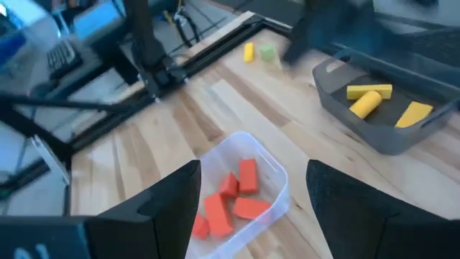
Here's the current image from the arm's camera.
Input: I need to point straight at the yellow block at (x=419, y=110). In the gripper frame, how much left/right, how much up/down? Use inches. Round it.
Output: 12 inches to the right, 2 inches down
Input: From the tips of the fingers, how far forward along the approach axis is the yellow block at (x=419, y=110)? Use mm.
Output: around 270 millimeters
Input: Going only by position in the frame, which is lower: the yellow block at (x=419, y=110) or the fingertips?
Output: the fingertips
